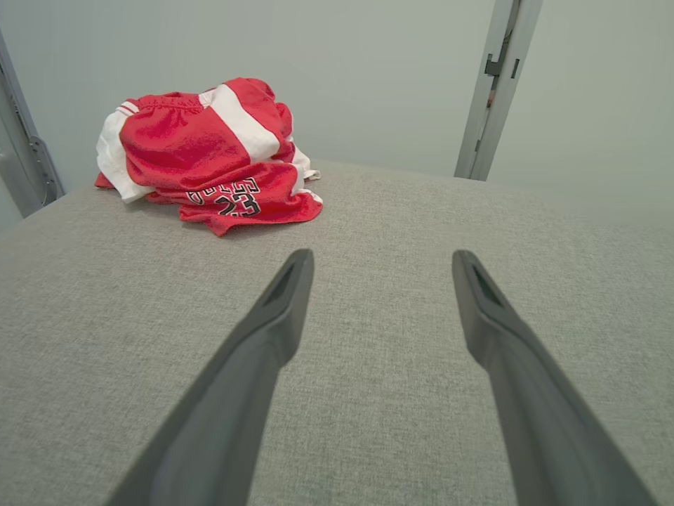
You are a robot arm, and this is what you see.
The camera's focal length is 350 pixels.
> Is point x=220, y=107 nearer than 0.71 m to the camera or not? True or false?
True
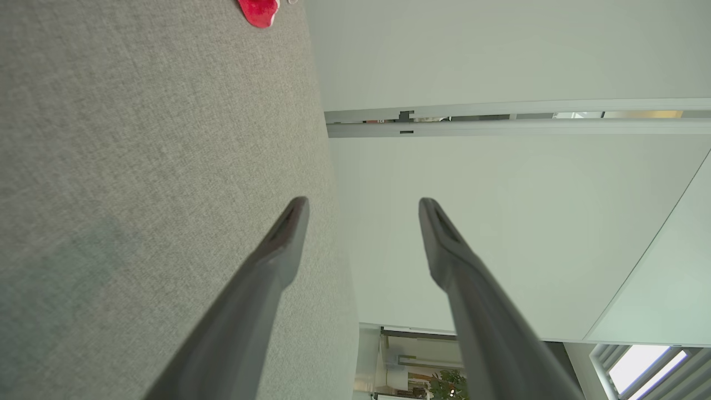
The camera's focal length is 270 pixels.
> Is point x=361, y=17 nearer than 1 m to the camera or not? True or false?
True
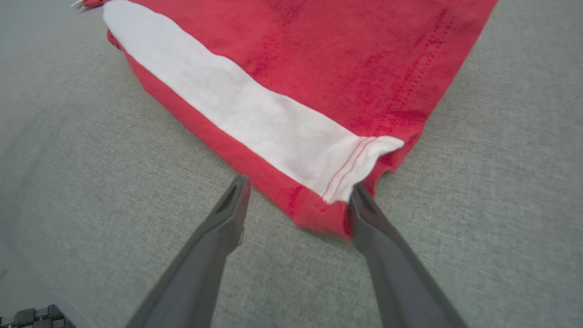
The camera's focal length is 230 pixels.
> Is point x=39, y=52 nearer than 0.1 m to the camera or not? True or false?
False
